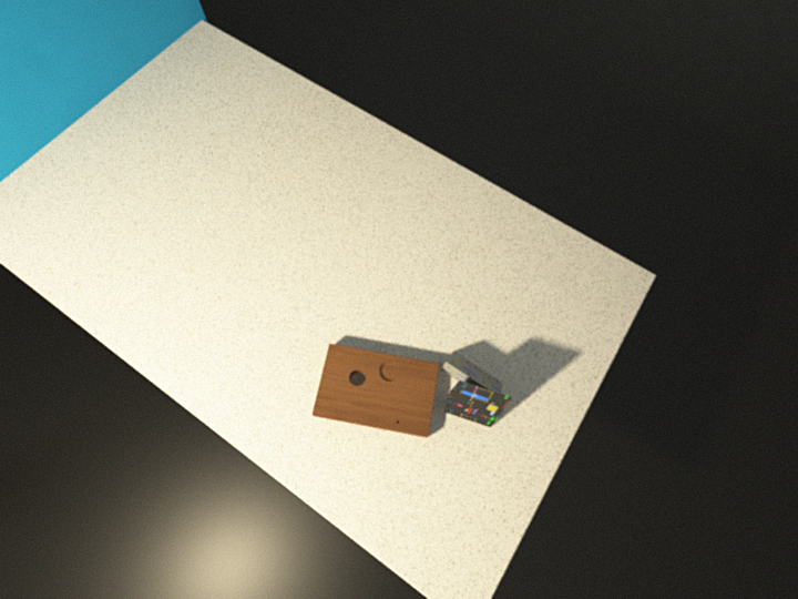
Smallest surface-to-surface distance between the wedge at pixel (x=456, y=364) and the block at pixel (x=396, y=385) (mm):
7
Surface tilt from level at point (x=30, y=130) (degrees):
90
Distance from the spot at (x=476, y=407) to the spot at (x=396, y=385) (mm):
133
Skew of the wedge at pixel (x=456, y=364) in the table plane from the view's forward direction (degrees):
60
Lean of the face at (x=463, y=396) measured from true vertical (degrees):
19
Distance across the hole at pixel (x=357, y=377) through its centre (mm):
27
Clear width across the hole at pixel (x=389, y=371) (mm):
34
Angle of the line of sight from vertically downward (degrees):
21
